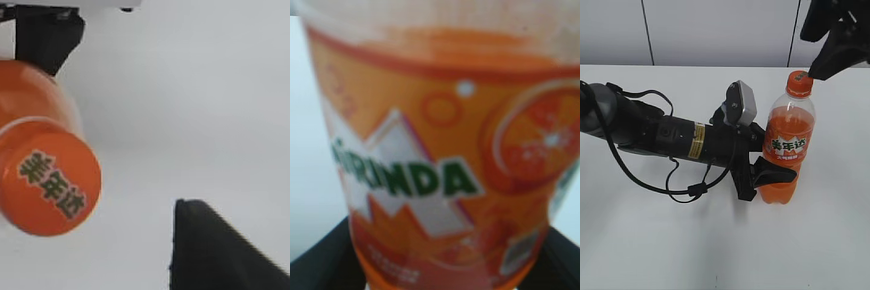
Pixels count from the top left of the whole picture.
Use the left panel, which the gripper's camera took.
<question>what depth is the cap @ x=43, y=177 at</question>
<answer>Approximately 5.7 inches.</answer>
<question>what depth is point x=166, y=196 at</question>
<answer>Approximately 17.1 inches.</answer>
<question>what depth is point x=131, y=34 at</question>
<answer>Approximately 15.8 inches.</answer>
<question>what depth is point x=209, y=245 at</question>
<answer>Approximately 3.9 inches.</answer>
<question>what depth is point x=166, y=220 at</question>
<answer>Approximately 17.2 inches.</answer>
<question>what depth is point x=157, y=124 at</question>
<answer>Approximately 16.6 inches.</answer>
